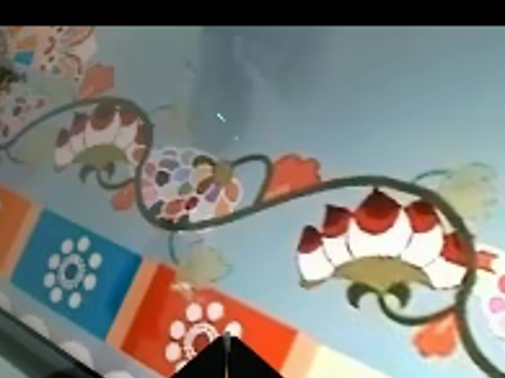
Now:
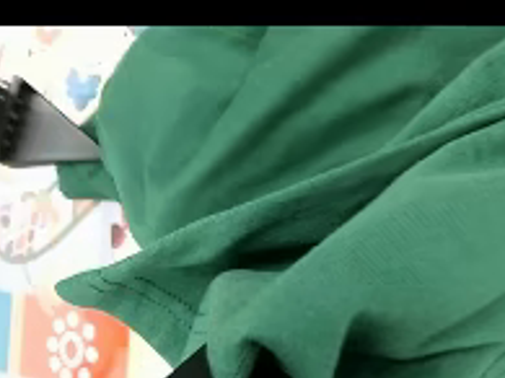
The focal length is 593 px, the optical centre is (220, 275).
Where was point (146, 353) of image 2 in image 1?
out of view
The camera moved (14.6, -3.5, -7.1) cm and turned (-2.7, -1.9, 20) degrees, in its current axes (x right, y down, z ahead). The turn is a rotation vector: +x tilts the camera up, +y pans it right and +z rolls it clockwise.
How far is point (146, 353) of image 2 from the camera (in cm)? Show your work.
In image 1: out of view, so can't triangulate
Depth by eye ≈ 47.2 cm
